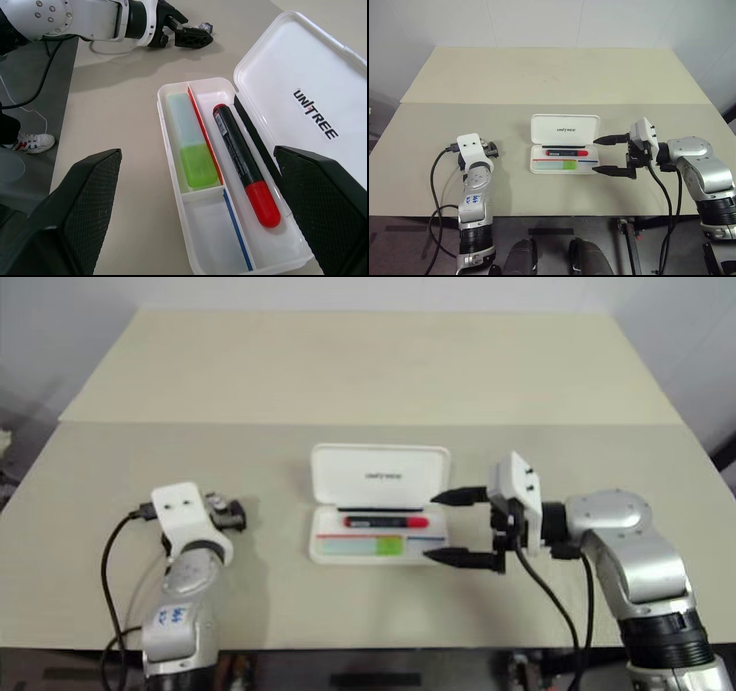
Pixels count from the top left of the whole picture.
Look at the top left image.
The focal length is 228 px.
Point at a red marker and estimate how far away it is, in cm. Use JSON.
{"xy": [245, 163], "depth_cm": 19.9}
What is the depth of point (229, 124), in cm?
22.6
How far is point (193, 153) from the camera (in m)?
0.208
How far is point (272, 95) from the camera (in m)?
0.227
